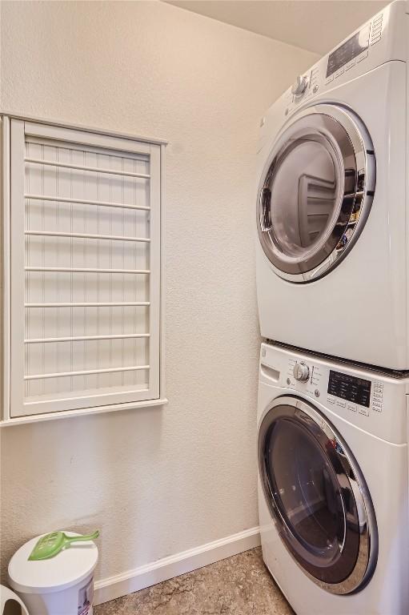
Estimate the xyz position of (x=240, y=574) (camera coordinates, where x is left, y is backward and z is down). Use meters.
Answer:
(-0.16, -1.49, 1.22)

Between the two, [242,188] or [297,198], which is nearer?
[297,198]

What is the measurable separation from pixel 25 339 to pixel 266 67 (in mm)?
1655

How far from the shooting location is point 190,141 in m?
1.45

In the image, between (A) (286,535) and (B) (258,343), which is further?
(B) (258,343)

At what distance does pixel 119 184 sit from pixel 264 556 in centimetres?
175

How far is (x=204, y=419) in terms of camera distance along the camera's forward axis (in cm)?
152

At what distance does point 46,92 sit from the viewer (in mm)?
1222

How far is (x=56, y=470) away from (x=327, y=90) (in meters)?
1.66

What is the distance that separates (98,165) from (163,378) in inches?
35.9

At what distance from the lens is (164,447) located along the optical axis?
1443 millimetres

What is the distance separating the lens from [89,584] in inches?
44.9

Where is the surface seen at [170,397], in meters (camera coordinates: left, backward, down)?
(0.15, -1.45, 0.40)

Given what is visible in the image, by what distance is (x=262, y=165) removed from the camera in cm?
138

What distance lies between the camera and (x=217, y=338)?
1.54 m

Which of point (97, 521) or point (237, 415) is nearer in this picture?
point (97, 521)

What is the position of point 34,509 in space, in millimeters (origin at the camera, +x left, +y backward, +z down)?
(647, -1238, 767)

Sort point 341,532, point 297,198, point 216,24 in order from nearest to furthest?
point 341,532 < point 297,198 < point 216,24

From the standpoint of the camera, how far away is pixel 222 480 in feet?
5.13

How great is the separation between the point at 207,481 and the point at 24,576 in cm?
77

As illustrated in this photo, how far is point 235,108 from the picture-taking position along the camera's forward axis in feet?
5.04

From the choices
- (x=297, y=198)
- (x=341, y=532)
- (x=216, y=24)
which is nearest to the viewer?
(x=341, y=532)

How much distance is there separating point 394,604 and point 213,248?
1330mm
